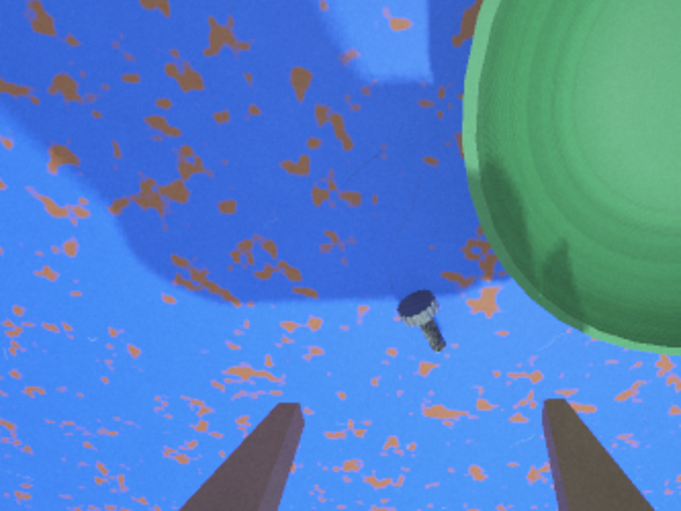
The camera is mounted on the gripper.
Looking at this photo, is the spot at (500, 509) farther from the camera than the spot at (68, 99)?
Yes
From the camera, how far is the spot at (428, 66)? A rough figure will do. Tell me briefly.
Maybe 5 in.
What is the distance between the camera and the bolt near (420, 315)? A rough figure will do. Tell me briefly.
Roughly 6 in.
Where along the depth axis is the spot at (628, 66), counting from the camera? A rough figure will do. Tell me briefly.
The camera is 5 in from the spot at (628, 66).
